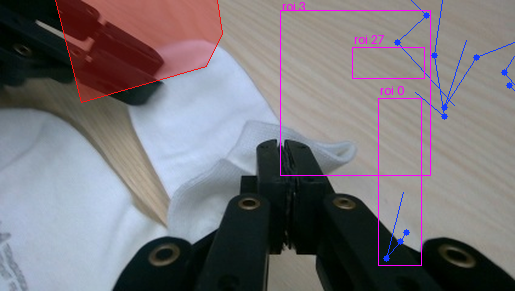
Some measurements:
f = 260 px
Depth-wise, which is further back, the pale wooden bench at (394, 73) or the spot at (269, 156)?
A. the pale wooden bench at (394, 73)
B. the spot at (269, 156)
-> A.
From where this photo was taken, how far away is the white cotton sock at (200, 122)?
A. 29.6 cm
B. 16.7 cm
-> B.
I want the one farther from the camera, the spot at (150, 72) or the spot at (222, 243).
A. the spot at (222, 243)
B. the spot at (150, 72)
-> B.
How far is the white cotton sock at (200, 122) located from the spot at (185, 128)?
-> 1.0 cm
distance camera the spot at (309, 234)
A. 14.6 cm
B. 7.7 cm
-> B.
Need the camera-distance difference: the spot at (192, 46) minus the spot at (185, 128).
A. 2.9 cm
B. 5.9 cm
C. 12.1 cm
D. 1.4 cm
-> A.
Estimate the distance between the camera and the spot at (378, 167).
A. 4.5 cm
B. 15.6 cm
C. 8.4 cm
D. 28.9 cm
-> B.
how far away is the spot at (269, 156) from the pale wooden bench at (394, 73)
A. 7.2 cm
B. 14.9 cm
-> B.
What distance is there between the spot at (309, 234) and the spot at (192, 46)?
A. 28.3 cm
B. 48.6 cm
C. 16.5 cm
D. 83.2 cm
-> C.
